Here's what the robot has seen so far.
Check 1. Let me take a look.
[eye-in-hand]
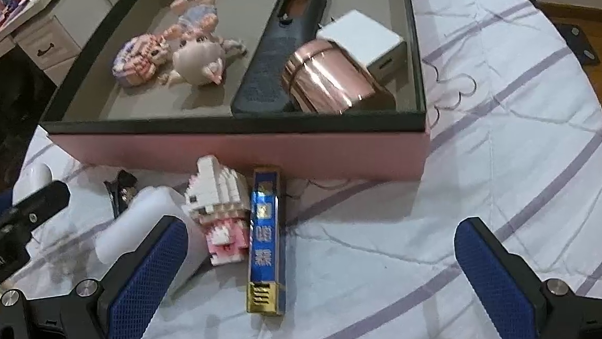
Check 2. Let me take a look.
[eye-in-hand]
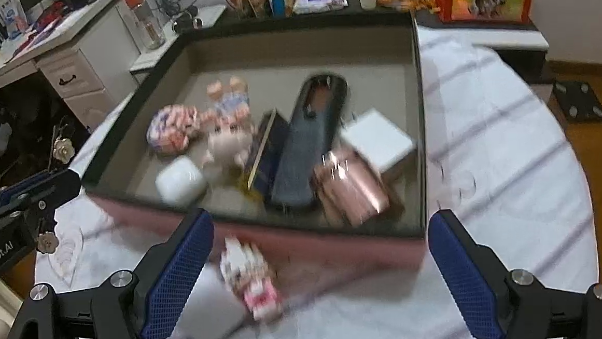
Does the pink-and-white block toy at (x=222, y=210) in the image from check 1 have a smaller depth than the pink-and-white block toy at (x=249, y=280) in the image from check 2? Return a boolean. True
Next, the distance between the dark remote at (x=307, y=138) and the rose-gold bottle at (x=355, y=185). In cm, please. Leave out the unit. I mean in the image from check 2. 8.2
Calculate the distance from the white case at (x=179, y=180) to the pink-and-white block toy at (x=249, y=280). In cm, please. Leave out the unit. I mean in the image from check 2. 11.8
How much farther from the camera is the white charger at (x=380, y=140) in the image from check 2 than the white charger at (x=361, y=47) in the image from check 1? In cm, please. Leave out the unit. 3.8
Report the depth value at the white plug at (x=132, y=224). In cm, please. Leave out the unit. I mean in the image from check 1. 13.6
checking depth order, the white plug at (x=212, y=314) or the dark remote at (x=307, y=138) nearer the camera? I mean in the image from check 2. white plug
